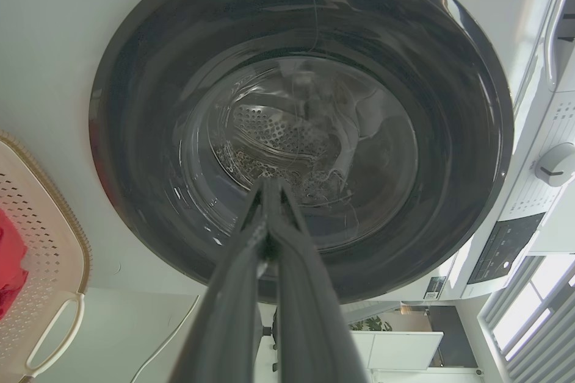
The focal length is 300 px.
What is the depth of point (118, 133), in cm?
34.2
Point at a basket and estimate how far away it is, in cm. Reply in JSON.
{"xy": [14, 199], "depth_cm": 38.0}
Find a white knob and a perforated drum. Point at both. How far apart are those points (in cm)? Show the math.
White knob: pixel (561, 164), depth: about 36.5 cm
Perforated drum: pixel (270, 133), depth: about 40.2 cm
Gap in the image plane: about 37.3 cm
Depth gap = 40.2 - 36.5 = 3.7 cm
Straight-line distance = sqrt(gap in the image plane^2 + depth gap^2) = sqrt(37.3^2 + 3.7^2) = 37.5 cm
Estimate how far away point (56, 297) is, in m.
0.457
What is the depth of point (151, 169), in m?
0.380
